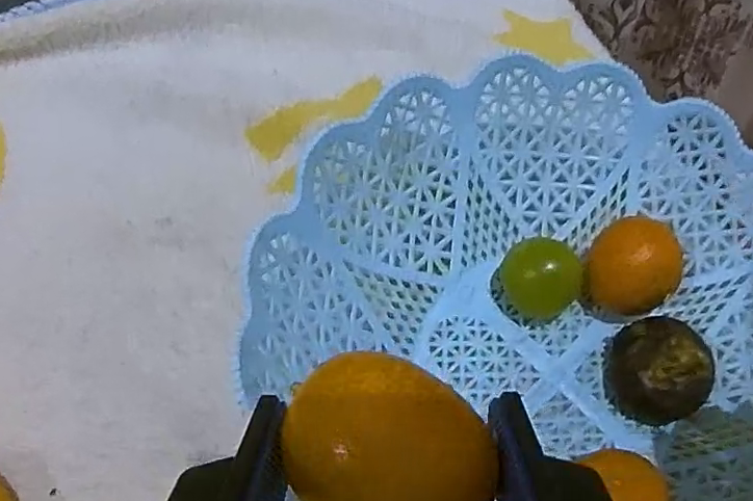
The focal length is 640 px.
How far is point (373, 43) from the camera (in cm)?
29.4
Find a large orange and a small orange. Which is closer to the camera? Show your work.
Large orange: pixel (392, 460), depth: about 9.6 cm
Small orange: pixel (634, 263), depth: about 21.5 cm
Comparison: 9.6 < 21.5
Answer: large orange
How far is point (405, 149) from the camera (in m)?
0.230
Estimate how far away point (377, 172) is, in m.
0.225
